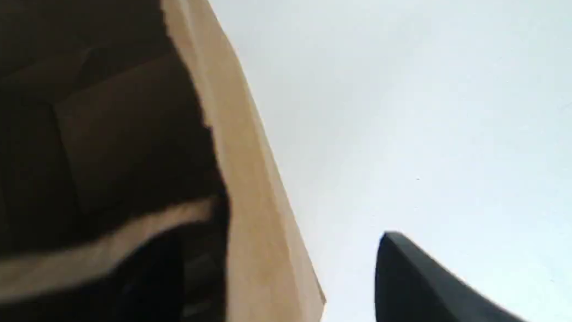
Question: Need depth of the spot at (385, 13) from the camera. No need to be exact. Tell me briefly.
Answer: Looks like 14 in.

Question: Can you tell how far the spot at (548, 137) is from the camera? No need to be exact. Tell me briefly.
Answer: About 13 in.

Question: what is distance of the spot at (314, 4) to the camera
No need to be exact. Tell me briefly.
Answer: Close to 14 in.

